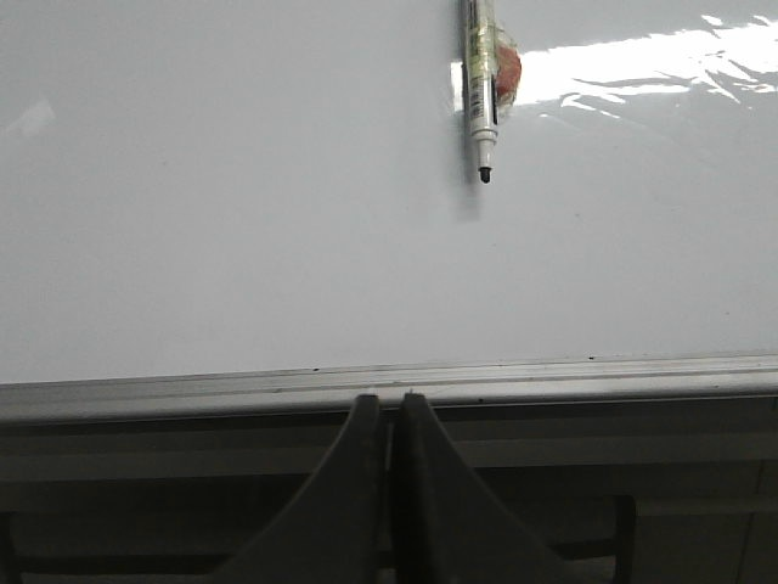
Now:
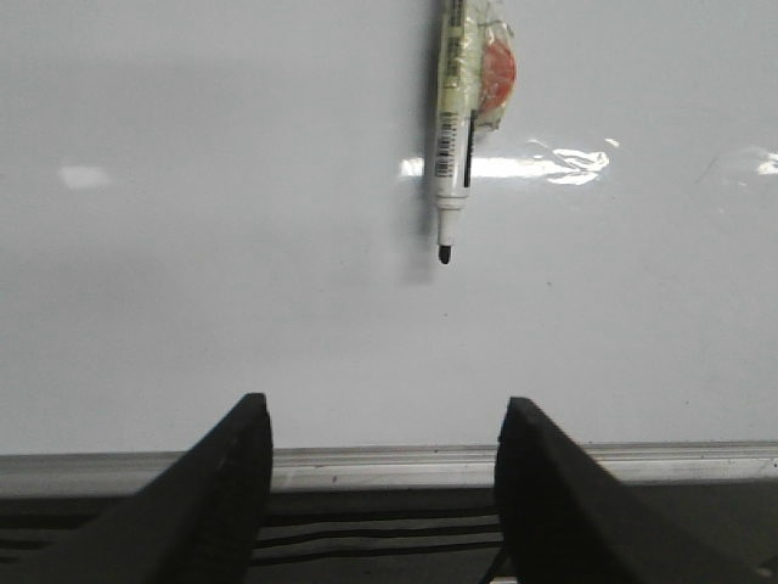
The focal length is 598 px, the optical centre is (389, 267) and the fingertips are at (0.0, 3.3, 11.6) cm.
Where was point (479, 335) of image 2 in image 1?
[524, 259]
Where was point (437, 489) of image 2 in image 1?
[506, 401]
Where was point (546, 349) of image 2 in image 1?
[584, 270]
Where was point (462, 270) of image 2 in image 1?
[504, 207]
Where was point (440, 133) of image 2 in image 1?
[472, 91]
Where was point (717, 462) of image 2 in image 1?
[775, 369]
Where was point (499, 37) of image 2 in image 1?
[504, 42]
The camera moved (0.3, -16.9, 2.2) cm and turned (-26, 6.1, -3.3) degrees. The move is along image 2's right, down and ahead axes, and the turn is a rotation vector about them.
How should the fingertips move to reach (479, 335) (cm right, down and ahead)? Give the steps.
Same point in image 1: (524, 259)
Lens distortion: small
Without the rotation = (524, 259) rotated by (26, -6.1, 3.3) degrees = (478, -24)
Parallax in y = -24 − 335 = -359 px
Pixels from centre = -24 − 267 = -291 px
Depth = (focal length × move down − pixels from centre × move ahead) ÷ parallax = (598 × (-16.9) − (-291) × 2.2) ÷ (-359) = (-10106.2 − (-640.2)) ÷ (-359) = -9466 ÷ (-359) = 26.4 cm
Right of the camera = (x − centre x) × depth ÷ focal length = (479 − 389) × 26.4 ÷ 598 = 4.0 cm
Down from the camera = (y − centre y) × depth ÷ focal length = (335 − 267) × 26.4 ÷ 598 = 3.0 cm
Offset = (right, down, depth) − fingertips = (4.0, 3.0, 26.4) − (0.0, 3.3, 11.6) = (4.0, -0.3, 14.8) cm
Between the fingers? no
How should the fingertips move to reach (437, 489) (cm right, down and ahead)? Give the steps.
Same point in image 1: (506, 401)
Lens distortion: small
Without the rotation = (506, 401) rotated by (26, -6.1, 3.3) degrees = (440, 129)
Parallax in y = 129 − 489 = -360 px
Pixels from centre = 129 − 267 = -138 px
Depth = (focal length × move down − pixels from centre × move ahead) ÷ parallax = (598 × (-16.9) − (-138) × 2.2) ÷ (-360) = (-10106.2 − (-303.6)) ÷ (-360) = -9802.6 ÷ (-360) = 27.2 cm
Right of the camera = (x − centre x) × depth ÷ focal length = (437 − 389) × 27.2 ÷ 598 = 2.2 cm
Down from the camera = (y − centre y) × depth ÷ focal length = (489 − 267) × 27.2 ÷ 598 = 10.1 cm
Offset = (right, down, depth) − fingertips = (2.2, 10.1, 27.2) − (0.0, 3.3, 11.6) = (2.2, 6.8, 15.6) cm
Between the fingers? no
